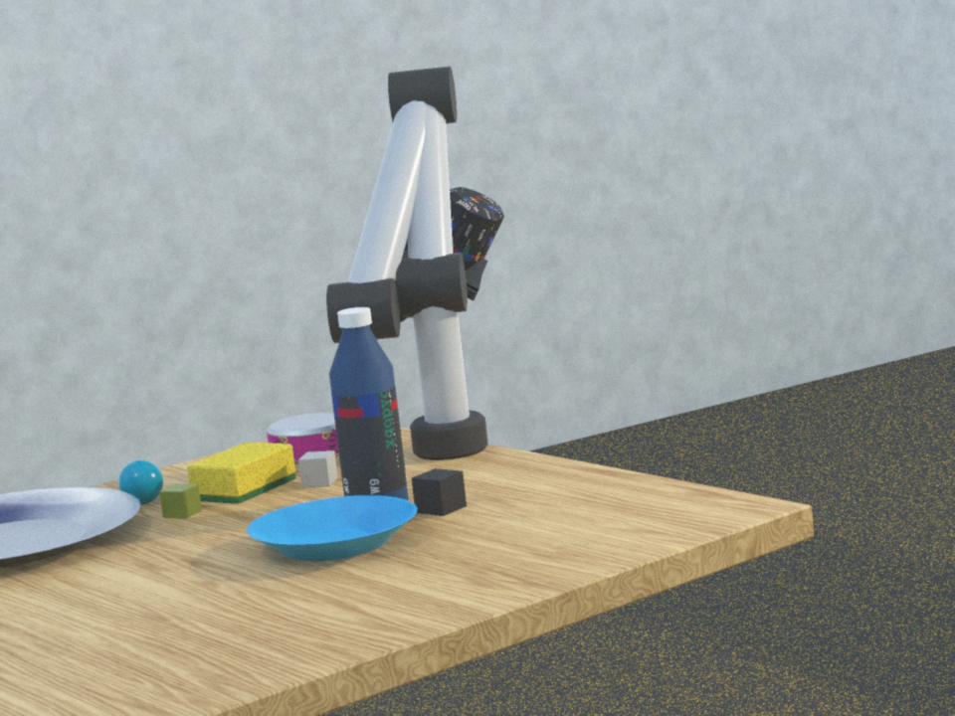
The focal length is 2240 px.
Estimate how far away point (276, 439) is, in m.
2.29
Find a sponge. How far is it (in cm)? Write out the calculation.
Pixel: (243, 471)
Edges: (199, 490), (292, 452)
Span in pixels = sqrt((292 - 199)**2 + (490 - 452)**2) = 100 px
Physical span ~ 10.3 cm
Depth = focal length * physical span / span in pixels = 2240 * 10.3 / 100 = 230.7 cm
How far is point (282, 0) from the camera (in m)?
4.98
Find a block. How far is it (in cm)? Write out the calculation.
Pixel: (317, 468)
Edges: (299, 471), (335, 467)
Span in pixels = sqrt((335 - 299)**2 + (471 - 467)**2) = 36 px
Physical span ~ 3.5 cm
Depth = focal length * physical span / span in pixels = 2240 * 3.5 / 36 = 217.8 cm
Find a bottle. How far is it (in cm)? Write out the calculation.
Pixel: (366, 412)
Edges: (353, 308), (376, 494)
Span in pixels = sqrt((376 - 353)**2 + (494 - 308)**2) = 187 px
Physical span ~ 17.4 cm
Depth = focal length * physical span / span in pixels = 2240 * 17.4 / 187 = 208.4 cm
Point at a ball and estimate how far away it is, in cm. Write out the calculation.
Pixel: (141, 480)
Edges: (123, 467), (158, 492)
Span in pixels = sqrt((158 - 123)**2 + (492 - 467)**2) = 43 px
Physical span ~ 4.2 cm
Depth = focal length * physical span / span in pixels = 2240 * 4.2 / 43 = 218.8 cm
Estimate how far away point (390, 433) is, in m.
2.07
